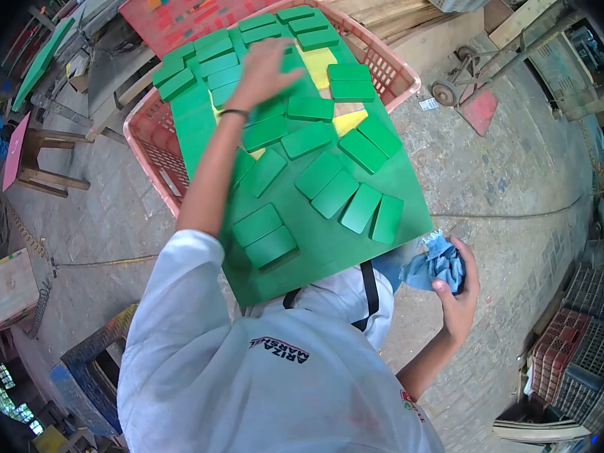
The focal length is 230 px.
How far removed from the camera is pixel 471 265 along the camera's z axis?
0.24m

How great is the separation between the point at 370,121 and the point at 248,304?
410mm

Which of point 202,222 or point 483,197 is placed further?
point 483,197

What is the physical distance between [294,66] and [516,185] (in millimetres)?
1175

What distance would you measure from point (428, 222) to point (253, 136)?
1.189 feet

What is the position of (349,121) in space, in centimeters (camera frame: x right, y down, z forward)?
(8.7, -19.7, 39.7)

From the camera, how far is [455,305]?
0.24 metres

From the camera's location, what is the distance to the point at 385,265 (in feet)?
1.57

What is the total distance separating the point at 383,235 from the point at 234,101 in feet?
1.05

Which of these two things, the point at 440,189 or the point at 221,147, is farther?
the point at 440,189

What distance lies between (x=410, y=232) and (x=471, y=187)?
665mm

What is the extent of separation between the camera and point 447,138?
0.77 metres

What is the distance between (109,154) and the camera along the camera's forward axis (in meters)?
0.78

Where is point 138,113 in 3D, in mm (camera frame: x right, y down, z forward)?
(-391, -273, 404)

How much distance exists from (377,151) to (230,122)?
0.25 metres

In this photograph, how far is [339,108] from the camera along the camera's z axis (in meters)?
0.40

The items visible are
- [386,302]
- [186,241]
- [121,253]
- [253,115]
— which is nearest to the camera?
[186,241]

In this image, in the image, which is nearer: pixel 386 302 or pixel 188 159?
pixel 188 159

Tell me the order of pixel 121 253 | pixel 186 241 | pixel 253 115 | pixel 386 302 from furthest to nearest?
pixel 121 253 → pixel 386 302 → pixel 253 115 → pixel 186 241

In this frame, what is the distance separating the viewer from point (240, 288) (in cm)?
40.7

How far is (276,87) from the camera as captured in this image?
0.949 ft

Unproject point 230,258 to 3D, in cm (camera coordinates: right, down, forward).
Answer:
(-12.8, 5.7, 40.0)

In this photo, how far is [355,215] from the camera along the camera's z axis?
0.39 meters
